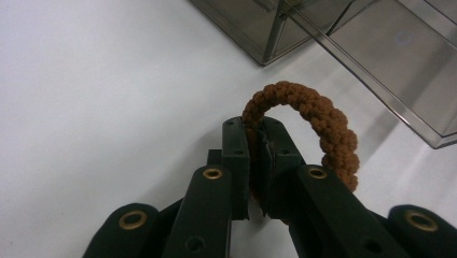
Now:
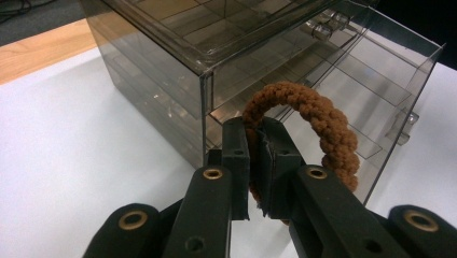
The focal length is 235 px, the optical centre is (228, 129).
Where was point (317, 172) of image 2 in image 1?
on the gripper
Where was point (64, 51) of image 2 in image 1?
out of view
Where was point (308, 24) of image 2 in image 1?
out of view
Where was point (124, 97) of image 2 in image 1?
out of view
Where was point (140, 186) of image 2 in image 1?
[178, 71]
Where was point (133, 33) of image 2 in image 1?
out of view
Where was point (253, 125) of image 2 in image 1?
on the gripper
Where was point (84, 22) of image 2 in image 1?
out of view
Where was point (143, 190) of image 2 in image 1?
[182, 76]
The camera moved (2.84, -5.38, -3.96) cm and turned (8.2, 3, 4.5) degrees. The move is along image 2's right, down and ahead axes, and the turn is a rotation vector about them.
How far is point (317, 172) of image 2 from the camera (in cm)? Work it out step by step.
In image 1: it moves with the camera, so can't triangulate
Depth ~ 5.7 cm
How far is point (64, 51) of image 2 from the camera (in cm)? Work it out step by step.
In image 1: out of view, so can't triangulate
Depth ~ 27.1 cm
